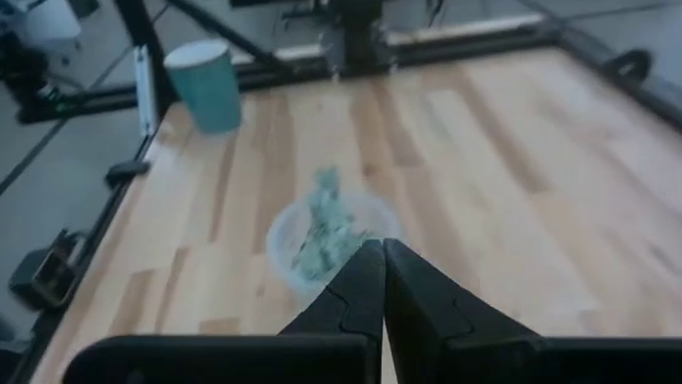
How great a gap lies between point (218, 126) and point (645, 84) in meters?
0.637

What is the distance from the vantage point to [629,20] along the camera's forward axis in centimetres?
276.1

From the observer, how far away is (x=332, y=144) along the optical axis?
0.569 m

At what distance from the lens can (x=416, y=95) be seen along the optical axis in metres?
0.649

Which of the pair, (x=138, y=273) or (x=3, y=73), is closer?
(x=138, y=273)

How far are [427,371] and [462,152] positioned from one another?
0.484 meters

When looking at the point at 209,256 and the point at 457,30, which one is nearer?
the point at 209,256

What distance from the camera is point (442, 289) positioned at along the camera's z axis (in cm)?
7.5

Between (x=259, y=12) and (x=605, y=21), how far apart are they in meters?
2.785

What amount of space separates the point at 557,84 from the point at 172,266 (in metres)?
0.610

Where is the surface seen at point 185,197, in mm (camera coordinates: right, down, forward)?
(-200, 7, 517)

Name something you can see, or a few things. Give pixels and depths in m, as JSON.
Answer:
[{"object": "cup", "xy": [206, 91], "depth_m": 0.586}]

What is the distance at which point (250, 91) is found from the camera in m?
0.725

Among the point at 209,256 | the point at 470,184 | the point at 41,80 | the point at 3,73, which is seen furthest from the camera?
the point at 41,80

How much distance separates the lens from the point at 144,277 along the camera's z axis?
423 mm

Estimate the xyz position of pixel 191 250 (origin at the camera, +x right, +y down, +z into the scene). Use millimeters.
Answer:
(-165, 65, 445)

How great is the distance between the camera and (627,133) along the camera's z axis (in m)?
0.510

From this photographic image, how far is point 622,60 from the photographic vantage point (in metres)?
0.607
